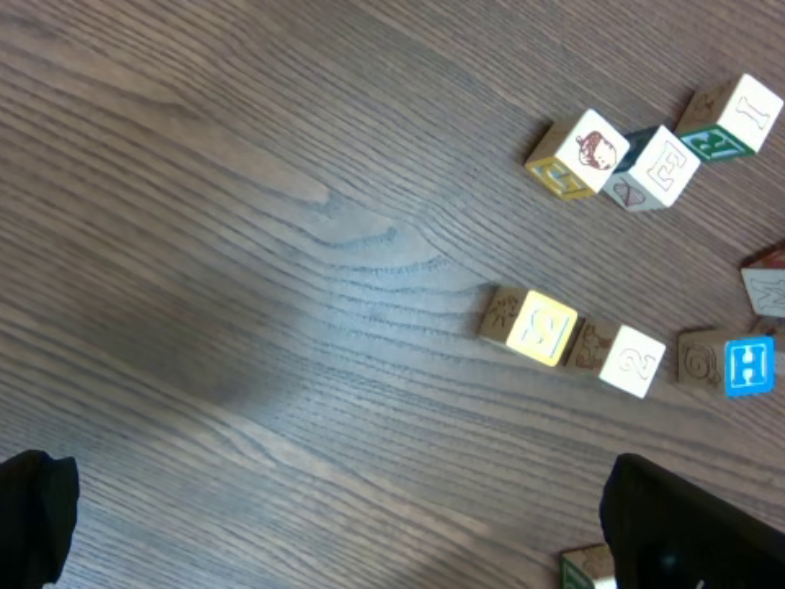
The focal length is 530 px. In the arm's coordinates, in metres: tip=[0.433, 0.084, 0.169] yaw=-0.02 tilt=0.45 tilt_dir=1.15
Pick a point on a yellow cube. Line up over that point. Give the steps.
Yellow cube: at (530, 324)
Where the gripper would land: (253, 347)
Offset right in the picture ≈ 0.133 m
Offset up in the picture ≈ 0.014 m
Picture right, in the arm's axes = (cos(yaw), sin(yaw)) = (cos(-0.02), sin(-0.02)) = (1.000, -0.020)
Picture up, in the arm's axes = (-sin(yaw), cos(yaw)) = (0.020, 1.000)
Move = offset right × picture right + offset up × picture up = 0.133 × (1.000, -0.020) + 0.014 × (0.020, 1.000) = (0.133, 0.011) m
New position = tip + move = (0.433, 0.084) + (0.133, 0.011) = (0.566, 0.095) m
Length of the move = √(0.133² + 0.011²) = 0.133 m
Lined up before the move (within 0.02 m)? 0.133 ≥ 0.02, so no
